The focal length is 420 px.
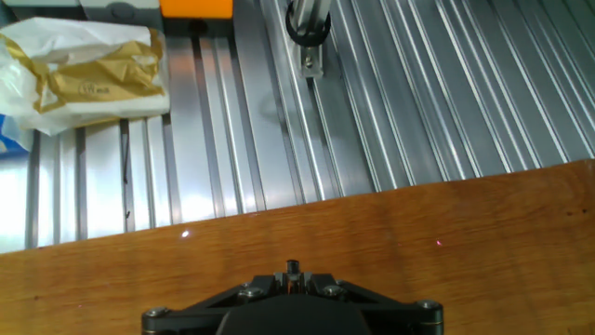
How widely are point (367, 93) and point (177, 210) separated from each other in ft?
0.814

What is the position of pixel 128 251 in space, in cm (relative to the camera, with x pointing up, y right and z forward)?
(-7.7, -15.1, 37.1)

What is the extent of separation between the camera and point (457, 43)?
539 mm

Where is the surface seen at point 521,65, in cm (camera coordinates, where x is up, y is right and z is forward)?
(12.5, 28.3, 54.0)

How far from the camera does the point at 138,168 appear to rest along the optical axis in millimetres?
406

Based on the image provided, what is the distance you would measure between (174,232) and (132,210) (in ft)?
0.146

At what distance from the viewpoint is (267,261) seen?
15.16 inches

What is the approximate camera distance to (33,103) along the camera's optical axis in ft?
1.167

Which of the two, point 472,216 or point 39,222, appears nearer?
point 39,222

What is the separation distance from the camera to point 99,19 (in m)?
0.431

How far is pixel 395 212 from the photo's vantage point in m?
0.425

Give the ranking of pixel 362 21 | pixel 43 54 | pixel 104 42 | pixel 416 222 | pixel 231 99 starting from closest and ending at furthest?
pixel 43 54, pixel 104 42, pixel 416 222, pixel 231 99, pixel 362 21

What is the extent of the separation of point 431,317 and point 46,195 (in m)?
0.374

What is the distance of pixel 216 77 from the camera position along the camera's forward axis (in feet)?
1.514

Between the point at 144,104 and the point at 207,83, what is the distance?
0.243 ft

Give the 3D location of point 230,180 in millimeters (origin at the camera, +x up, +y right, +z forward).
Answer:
(-16, -69, 415)

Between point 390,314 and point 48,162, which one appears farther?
point 48,162

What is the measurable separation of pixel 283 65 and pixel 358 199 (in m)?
0.178

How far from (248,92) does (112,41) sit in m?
0.141

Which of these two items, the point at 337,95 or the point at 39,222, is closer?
the point at 39,222

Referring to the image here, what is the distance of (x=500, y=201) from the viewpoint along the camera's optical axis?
44.9 cm

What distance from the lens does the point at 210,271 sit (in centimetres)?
37.4

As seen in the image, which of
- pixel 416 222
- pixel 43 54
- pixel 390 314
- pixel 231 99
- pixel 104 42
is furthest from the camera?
pixel 231 99
